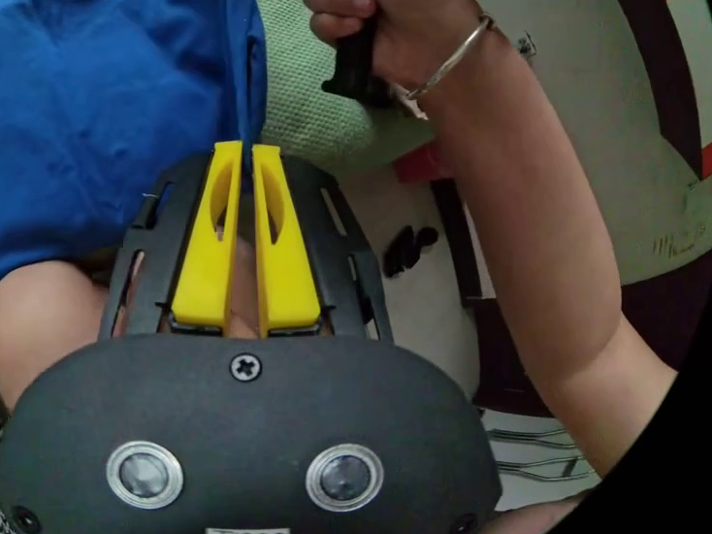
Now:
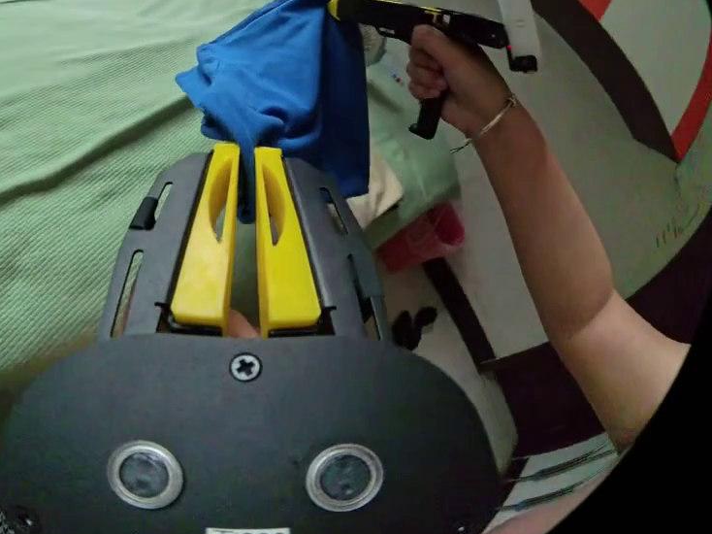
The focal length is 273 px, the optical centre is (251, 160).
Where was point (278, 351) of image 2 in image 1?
on the gripper
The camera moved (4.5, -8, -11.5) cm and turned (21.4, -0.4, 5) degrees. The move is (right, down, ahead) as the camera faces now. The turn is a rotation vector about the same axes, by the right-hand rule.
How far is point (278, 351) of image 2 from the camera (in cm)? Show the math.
In image 1: it moves with the camera, so can't triangulate
Depth ≈ 5.0 cm
